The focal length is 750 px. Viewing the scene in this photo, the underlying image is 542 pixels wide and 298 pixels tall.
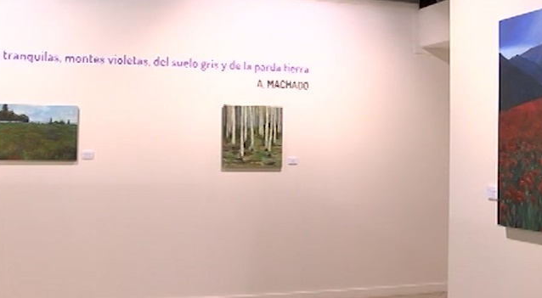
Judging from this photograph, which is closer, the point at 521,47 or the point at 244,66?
the point at 521,47

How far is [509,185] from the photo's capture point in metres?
4.26

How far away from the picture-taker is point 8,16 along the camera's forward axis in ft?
24.2

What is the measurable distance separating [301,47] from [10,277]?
378cm

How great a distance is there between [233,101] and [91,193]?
1730 millimetres

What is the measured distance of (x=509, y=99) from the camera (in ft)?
14.0

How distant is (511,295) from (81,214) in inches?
183

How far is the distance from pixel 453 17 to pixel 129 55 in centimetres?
388

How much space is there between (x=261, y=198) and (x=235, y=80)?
130cm

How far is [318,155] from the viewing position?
8.33m

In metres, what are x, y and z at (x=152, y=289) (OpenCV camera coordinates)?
(-1.21, 1.45, 7.80)

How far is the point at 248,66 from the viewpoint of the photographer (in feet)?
26.5

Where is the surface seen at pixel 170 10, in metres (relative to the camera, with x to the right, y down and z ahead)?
(-1.04, -1.44, 7.89)

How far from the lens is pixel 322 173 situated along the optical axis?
27.3 ft

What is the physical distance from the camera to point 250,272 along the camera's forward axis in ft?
26.6

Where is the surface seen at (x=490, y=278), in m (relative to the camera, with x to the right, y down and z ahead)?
(1.34, 0.80, 4.50)

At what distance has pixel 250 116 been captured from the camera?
26.4 feet

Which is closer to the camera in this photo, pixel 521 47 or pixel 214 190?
pixel 521 47

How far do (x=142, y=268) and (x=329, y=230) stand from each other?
2.08 metres

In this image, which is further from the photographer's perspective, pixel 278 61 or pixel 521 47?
pixel 278 61

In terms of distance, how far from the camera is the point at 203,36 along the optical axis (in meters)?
7.97
